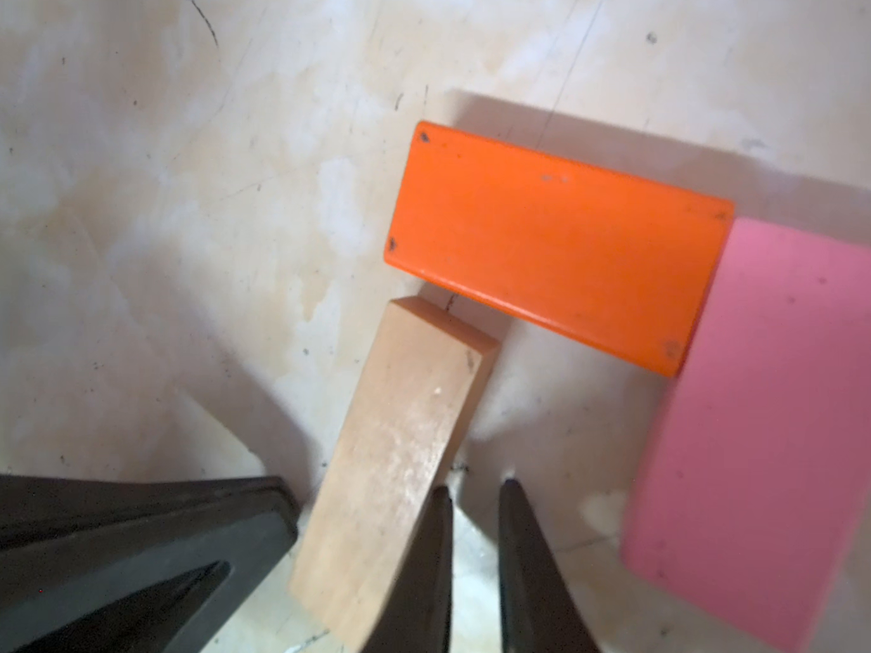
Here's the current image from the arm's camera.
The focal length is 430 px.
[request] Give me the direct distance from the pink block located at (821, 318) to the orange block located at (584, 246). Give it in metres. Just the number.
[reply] 0.036
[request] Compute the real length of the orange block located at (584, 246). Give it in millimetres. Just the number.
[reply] 58
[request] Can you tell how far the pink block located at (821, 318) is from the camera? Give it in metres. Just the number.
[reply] 0.063
